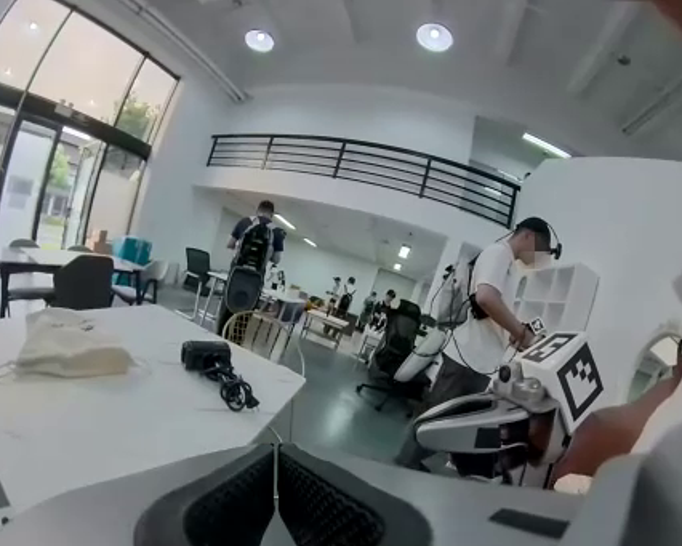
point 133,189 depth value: 3.82 m
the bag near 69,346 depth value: 0.28 m
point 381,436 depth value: 1.84 m
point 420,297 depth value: 6.64 m
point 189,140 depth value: 4.56 m
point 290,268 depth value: 6.52 m
